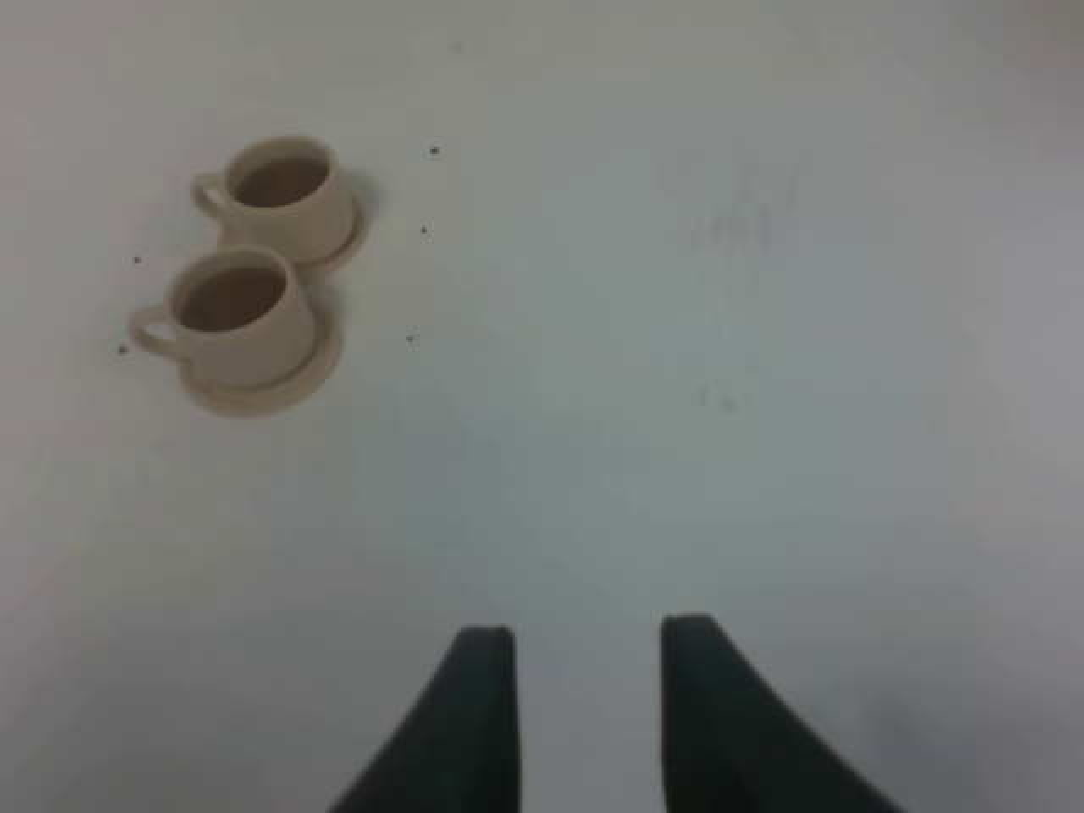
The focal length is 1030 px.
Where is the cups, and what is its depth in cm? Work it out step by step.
Pixel: (237, 302)
Opposite edges: (183, 270), (280, 381)
Apparent span = √((280 − 183)² + (381 − 270)²) = 147 px
True span ≈ 6.2 cm
Depth = focal length × true span ÷ apparent span = 1030 × 6.2 ÷ 147 = 43.4 cm
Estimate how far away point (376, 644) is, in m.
0.380
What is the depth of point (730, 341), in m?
0.454
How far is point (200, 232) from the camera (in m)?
0.515
